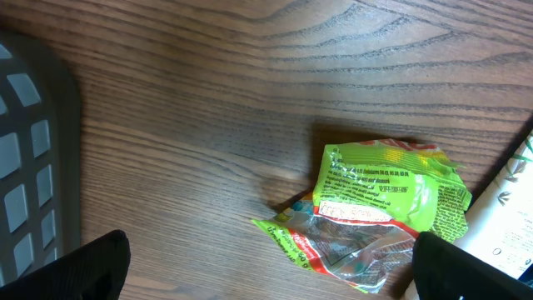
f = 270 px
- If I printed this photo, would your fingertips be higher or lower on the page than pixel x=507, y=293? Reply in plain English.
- In the photo, the fingertips appear higher than pixel x=507, y=293.
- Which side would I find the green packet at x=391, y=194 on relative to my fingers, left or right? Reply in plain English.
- Should be right.
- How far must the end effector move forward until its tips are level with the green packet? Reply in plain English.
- That'd be 6.2 centimetres.
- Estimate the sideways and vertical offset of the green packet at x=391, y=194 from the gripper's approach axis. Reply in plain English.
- Move 7.5 centimetres right and 2.2 centimetres down.
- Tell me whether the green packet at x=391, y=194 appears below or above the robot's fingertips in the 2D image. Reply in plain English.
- The green packet at x=391, y=194 appears above the robot's fingertips in the 2D image.
